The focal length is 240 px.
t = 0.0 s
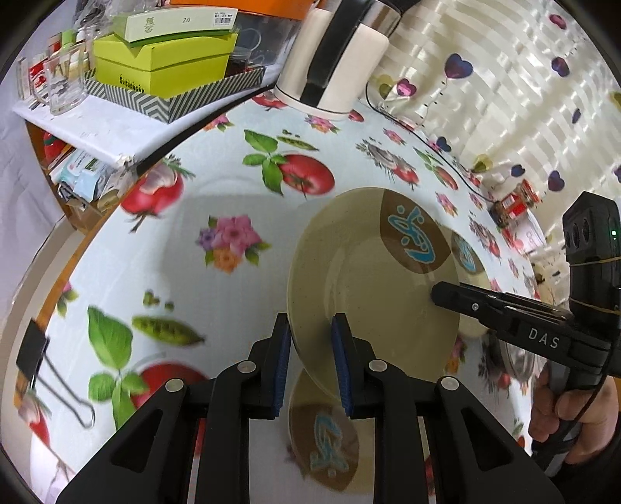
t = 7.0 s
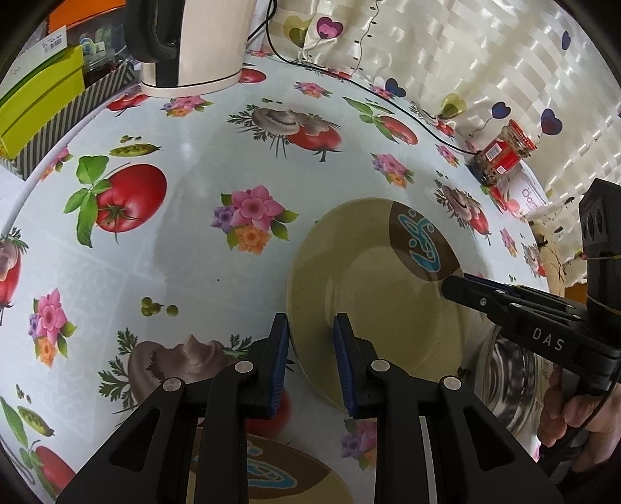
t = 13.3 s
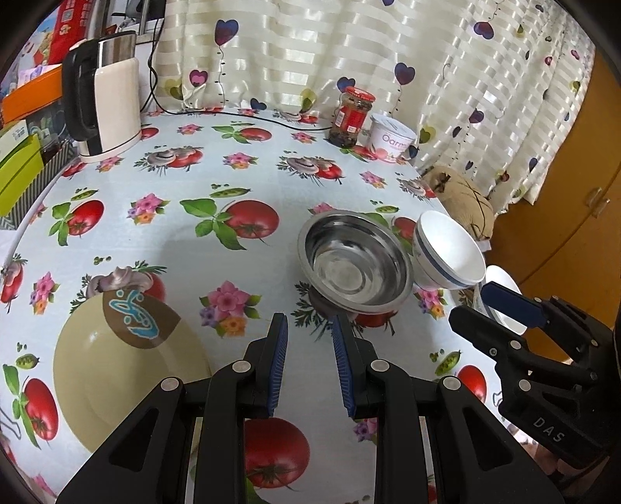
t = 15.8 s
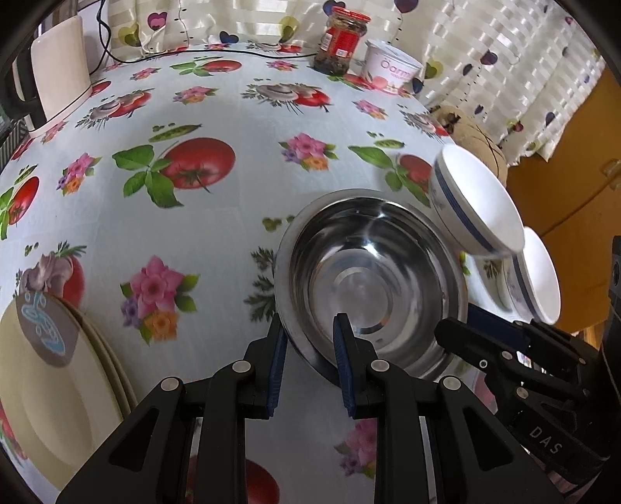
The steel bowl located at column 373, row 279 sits 16.2 centimetres from the camera.
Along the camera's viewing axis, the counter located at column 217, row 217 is 16.1 centimetres out.
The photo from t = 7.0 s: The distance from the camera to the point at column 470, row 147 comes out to 39.1 centimetres.
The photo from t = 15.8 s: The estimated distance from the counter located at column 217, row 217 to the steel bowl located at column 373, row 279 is 11.9 centimetres.
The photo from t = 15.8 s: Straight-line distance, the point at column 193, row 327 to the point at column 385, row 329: 12.4 centimetres.
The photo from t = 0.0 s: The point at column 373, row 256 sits 16.1 centimetres from the camera.
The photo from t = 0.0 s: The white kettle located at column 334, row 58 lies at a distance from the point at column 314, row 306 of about 28.0 centimetres.
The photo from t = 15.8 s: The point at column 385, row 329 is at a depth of 15.1 centimetres.
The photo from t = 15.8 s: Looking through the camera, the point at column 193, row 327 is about 12.8 centimetres away.
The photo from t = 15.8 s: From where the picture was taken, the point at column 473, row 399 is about 5.2 centimetres away.
